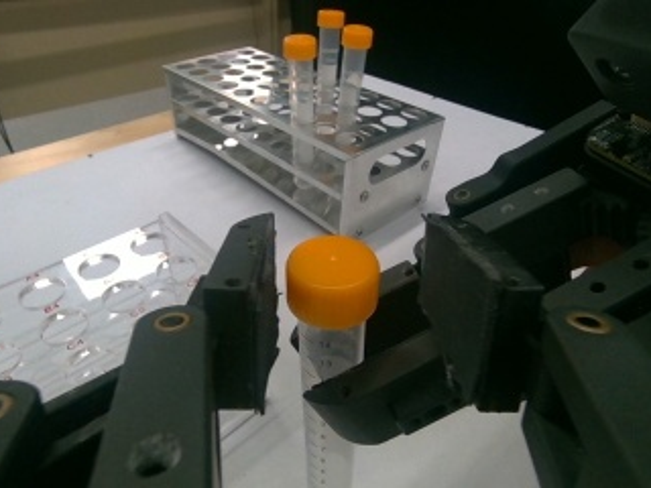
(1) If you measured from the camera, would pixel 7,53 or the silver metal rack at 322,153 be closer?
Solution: the silver metal rack at 322,153
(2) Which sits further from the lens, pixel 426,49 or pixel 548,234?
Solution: Pixel 426,49, by depth.
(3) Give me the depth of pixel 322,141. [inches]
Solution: 11.3 in, roughly.
